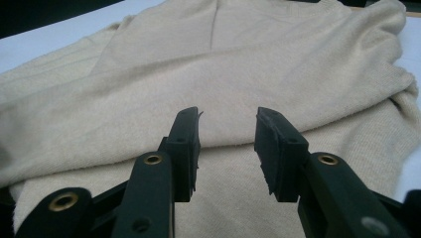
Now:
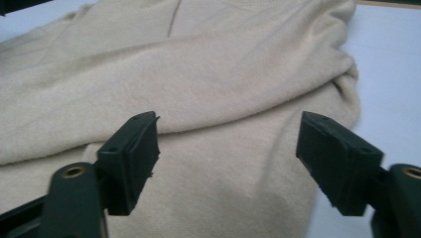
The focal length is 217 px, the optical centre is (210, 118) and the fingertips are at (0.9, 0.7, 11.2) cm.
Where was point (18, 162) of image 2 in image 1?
[89, 167]
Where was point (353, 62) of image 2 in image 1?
[414, 79]
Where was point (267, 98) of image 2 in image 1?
[325, 114]
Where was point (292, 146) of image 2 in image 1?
[361, 164]
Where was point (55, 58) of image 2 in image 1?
[105, 66]
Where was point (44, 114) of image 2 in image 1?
[106, 122]
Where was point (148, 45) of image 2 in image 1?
[195, 56]
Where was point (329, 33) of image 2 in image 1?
[382, 47]
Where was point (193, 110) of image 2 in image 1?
[249, 123]
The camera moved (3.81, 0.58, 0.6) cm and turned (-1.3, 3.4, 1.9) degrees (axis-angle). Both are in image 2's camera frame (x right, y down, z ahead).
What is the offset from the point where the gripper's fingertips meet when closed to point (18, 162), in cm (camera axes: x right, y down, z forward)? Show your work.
In image 1: (89, 167)
Lens distortion: small
Corrected for the turn = (89, 167) rotated by (1.3, -3.4, -1.9) degrees = (74, 168)
Shift in x = 74 - 18 = 56 px
Pixels from centre = 74 - 210 = -136 px
Depth = (focal length × move right - pixels from centre × move ahead) / shift = (217 × 3.81 - (-136) × 0.6) / 56 = (826.77 - (-81.6)) / 56 = 908.37 / 56 = 16.2 cm
Right of the camera ≈ -14.5 cm
Down from the camera ≈ 3.3 cm
From the fingertips = (right, down, depth) - fingertips = (-14.5, 3.3, 16.2) - (0.9, 0.7, 11.2) = (-15.4, 2.6, 5.0) cm
Would the fingertips close on that exact spot? no
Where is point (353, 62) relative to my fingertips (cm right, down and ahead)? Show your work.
In image 1: (414, 79)
Lens distortion: small
Corrected for the turn = (414, 79) rotated by (1.3, -3.4, -1.9) degrees = (390, 70)
Shift in x = 390 - 353 = 37 px
Pixels from centre = 390 - 210 = 180 px
Depth = (focal length × move right - pixels from centre × move ahead) / shift = (217 × 3.81 - 180 × 0.6) / 37 = (826.77 - 108) / 37 = 718.77 / 37 = 19.4 cm
Right of the camera ≈ 13.0 cm
Down from the camera ≈ -5.1 cm
From the fingertips = (right, down, depth) - fingertips = (13.0, -5.1, 19.4) - (0.9, 0.7, 11.2) = (12.1, -5.8, 8.2) cm
Would the fingertips close on that exact spot? no
